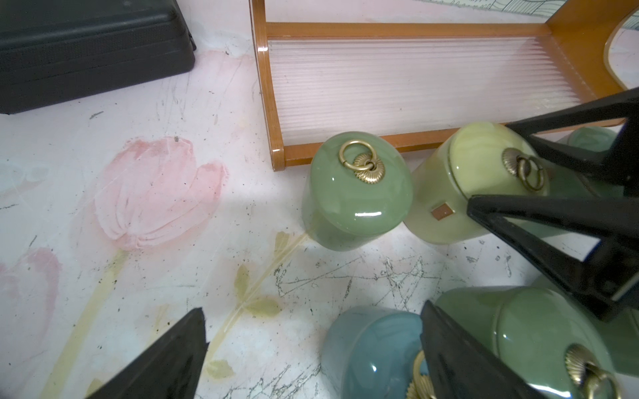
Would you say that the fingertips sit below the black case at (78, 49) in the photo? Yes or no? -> yes
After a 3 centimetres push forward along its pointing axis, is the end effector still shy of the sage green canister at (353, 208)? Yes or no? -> yes
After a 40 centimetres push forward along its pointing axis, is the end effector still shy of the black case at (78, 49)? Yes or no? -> no
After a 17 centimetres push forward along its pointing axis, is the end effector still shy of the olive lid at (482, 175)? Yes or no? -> no
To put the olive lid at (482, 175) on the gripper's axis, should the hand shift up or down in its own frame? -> up
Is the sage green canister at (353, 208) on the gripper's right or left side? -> right
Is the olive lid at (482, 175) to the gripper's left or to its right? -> right
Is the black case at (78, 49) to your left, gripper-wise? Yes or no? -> yes
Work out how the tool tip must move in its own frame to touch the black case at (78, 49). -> 20.5 centimetres to the left, 10.6 centimetres up, 16.4 centimetres forward
